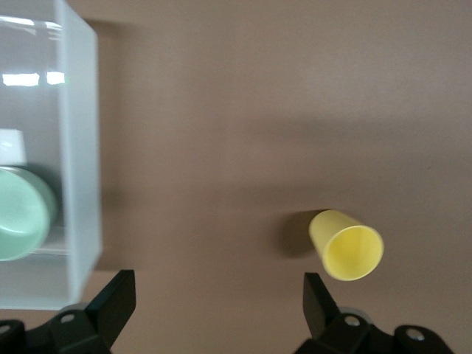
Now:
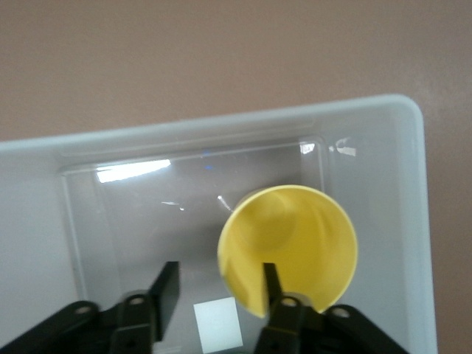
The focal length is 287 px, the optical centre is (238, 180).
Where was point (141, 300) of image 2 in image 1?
on the gripper
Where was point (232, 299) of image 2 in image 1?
[18, 132]
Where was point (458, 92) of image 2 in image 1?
[201, 23]
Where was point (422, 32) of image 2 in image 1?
out of view
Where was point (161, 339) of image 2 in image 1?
on the gripper
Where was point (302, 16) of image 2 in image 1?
out of view
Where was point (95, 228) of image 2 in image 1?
out of view
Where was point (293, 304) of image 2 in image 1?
on the gripper
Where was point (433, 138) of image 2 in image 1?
[178, 53]
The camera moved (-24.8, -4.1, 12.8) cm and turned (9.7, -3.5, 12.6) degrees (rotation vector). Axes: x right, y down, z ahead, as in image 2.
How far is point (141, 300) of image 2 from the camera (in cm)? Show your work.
Same point in image 1: it moves with the camera, so can't triangulate
Estimated depth ≈ 11.6 cm
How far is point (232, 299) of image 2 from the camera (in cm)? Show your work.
Same point in image 1: (18, 132)
Lens distortion: small
With the camera's turn undone = (18, 132) rotated by (-9.7, 3.5, -12.6) degrees = (45, 227)
Parallax in x = 45 − 232 = -187 px
Pixels from centre = 45 − 238 = -193 px
Depth = (focal length × move right − pixels from centre × move ahead) / parallax = (287 × (-24.8) − (-193) × 12.8) / (-187) = (-7117.6 − (-2470.4)) / (-187) = -4647.2 / (-187) = 24.9 cm
